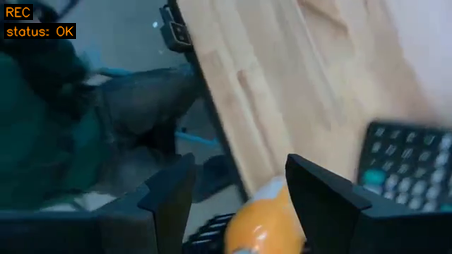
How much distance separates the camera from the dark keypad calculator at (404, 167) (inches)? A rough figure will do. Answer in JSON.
{"result_in": 12}
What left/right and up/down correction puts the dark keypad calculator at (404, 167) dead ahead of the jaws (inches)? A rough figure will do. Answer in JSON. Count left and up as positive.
{"left_in": -9, "up_in": -4}
